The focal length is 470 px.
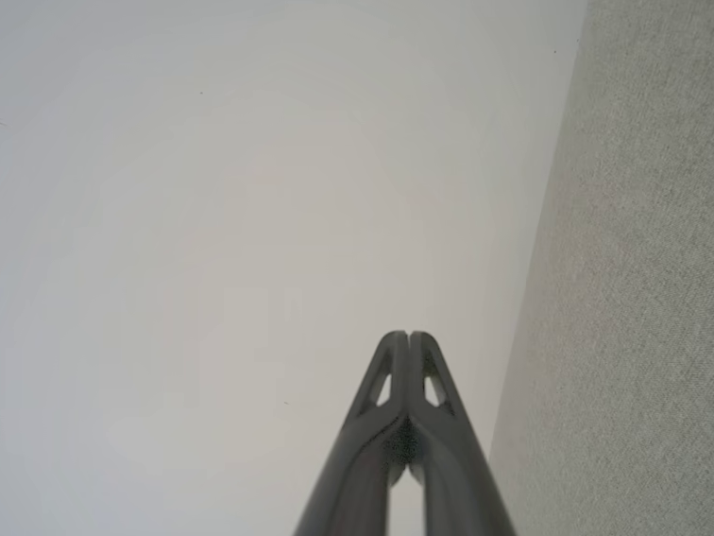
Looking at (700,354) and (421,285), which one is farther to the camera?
(421,285)

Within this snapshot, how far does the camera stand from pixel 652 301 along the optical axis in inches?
7.94

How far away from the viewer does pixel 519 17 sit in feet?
1.623

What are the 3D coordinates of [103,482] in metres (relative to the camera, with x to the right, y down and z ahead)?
(-0.396, 0.337, 0.764)

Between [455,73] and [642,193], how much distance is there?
0.363m

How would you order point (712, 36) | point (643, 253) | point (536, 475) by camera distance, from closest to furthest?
point (712, 36)
point (643, 253)
point (536, 475)

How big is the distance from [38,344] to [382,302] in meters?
0.454

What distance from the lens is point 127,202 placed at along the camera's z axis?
578mm

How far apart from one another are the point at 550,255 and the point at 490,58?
0.952ft

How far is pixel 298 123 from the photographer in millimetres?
542

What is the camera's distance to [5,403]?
0.673 meters

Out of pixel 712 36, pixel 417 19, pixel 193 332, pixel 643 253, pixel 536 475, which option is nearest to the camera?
pixel 712 36

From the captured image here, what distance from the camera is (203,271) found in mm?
617

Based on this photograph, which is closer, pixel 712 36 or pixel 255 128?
pixel 712 36

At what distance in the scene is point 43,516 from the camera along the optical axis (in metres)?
0.763

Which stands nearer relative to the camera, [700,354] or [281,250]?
[700,354]

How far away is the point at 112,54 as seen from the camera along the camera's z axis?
508 millimetres

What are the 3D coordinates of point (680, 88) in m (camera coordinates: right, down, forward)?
(0.139, -0.077, 0.185)

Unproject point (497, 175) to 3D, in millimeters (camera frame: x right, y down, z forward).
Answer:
(171, -112, 555)

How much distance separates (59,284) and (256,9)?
1.341ft

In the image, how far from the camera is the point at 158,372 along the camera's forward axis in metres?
0.683

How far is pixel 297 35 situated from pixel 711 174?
0.453m

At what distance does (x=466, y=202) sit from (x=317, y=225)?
0.599 feet
